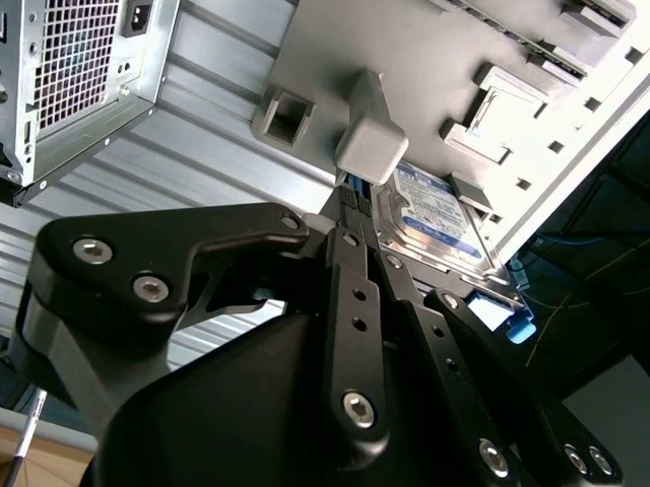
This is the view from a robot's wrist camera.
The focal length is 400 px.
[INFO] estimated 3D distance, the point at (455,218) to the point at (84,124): 254 mm
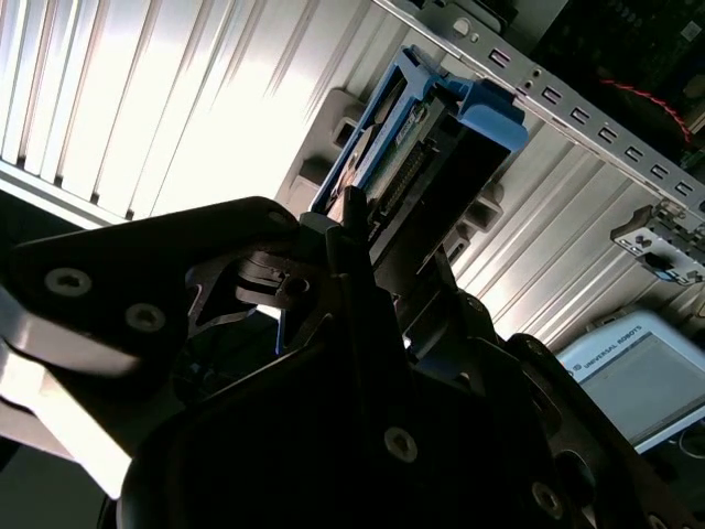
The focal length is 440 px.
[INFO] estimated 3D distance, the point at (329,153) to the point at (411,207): 324 mm
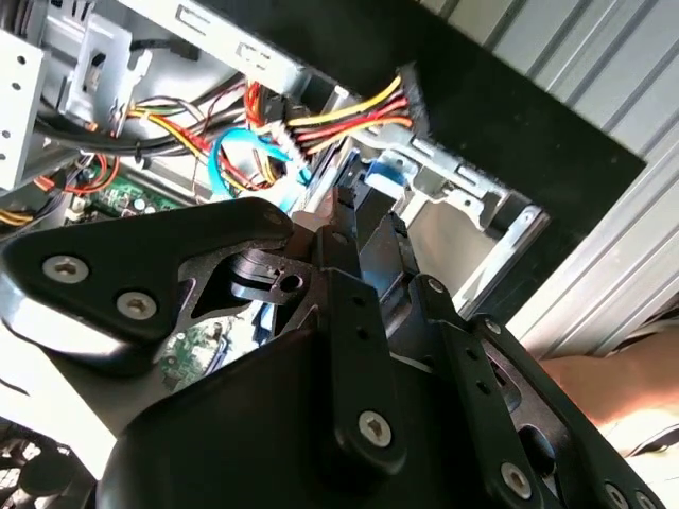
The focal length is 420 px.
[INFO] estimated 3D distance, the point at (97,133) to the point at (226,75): 97 mm
